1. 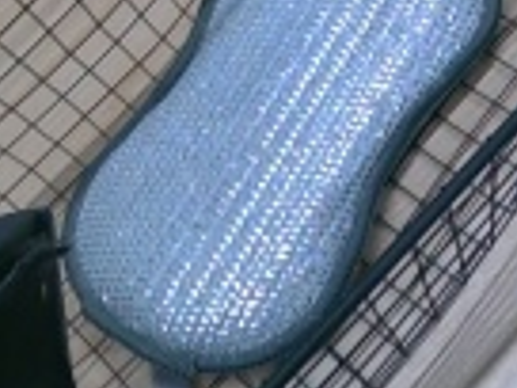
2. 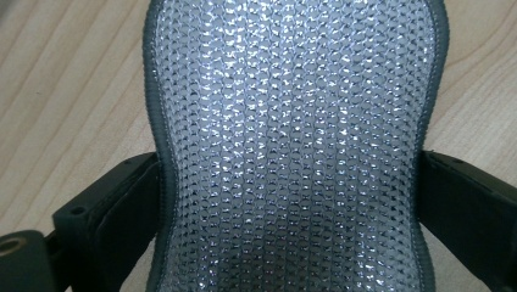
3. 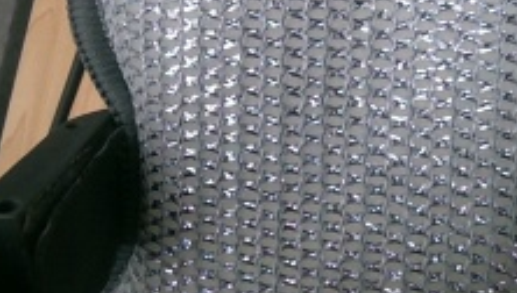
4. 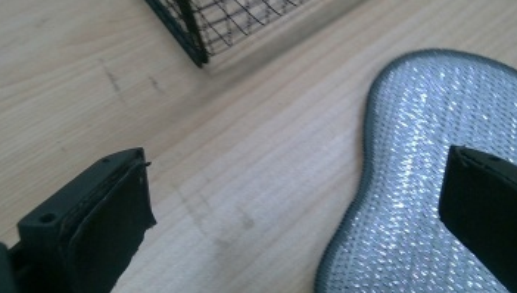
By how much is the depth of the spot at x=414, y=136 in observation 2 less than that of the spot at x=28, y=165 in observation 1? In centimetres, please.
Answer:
22.5
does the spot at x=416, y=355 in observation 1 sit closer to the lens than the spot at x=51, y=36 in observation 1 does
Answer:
yes
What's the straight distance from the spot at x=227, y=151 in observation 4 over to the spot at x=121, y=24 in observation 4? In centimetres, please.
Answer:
12.0
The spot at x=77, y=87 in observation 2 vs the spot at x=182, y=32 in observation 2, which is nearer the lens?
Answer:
spot at x=182, y=32 in observation 2
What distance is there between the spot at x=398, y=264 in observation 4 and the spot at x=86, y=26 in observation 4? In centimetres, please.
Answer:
23.6
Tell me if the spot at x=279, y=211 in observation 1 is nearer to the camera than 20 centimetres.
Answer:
no
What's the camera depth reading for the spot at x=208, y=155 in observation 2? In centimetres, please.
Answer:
7.7
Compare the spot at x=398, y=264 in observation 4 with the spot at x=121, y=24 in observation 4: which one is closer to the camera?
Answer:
spot at x=398, y=264 in observation 4
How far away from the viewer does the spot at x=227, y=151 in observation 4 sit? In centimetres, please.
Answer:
17.7
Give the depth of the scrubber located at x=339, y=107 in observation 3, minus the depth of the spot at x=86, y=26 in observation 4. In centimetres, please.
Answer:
-13.9
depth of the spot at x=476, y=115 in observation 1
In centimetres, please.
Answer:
25.6
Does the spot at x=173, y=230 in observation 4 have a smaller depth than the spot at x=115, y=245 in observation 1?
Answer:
yes
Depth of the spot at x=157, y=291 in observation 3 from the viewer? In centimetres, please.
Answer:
8.5
